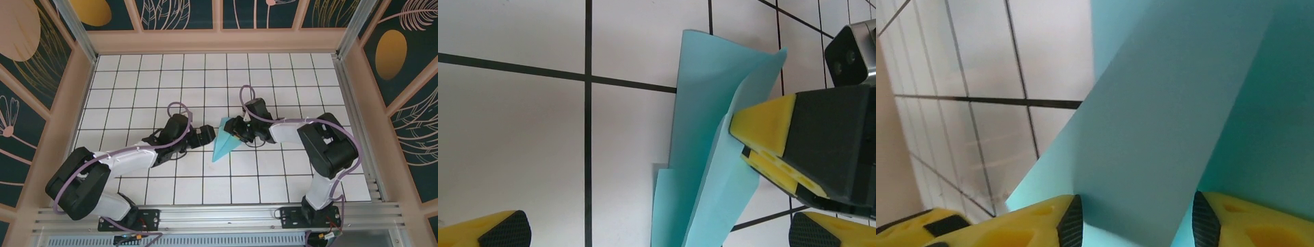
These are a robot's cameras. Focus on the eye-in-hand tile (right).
how far left right up down to get on the paper plane at [1179, 98]
Measure in cm. Answer: 1.0 centimetres right and 3.5 centimetres up should do it.
